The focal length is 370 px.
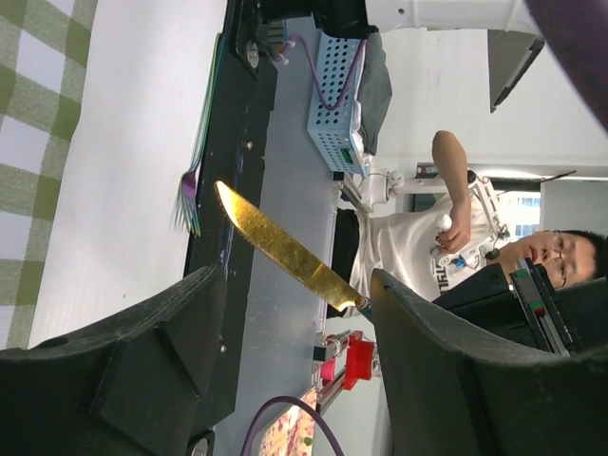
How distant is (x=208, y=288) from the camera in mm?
123

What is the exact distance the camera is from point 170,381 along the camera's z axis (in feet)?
0.30

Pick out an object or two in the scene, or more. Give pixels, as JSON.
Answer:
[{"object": "knife blade", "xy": [279, 245]}]

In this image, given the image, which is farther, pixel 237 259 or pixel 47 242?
pixel 237 259

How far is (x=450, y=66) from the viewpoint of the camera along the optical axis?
2.25 meters

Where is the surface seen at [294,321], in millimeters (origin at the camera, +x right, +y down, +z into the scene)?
(-25, 163, 673)

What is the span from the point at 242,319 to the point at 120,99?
0.30 m

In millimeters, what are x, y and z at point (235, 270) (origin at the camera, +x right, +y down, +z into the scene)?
(-87, 46, 444)

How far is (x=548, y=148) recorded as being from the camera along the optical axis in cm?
214.4

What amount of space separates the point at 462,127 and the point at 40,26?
7.708 feet

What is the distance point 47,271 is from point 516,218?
8.271 ft

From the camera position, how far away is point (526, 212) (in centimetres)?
226.9

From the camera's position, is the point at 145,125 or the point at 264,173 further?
the point at 264,173

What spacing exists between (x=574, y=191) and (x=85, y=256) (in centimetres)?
259.8

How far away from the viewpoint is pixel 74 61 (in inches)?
8.99

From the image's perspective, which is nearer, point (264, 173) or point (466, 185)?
point (264, 173)

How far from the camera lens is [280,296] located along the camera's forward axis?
600 mm

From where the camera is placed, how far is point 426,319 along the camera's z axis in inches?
3.52
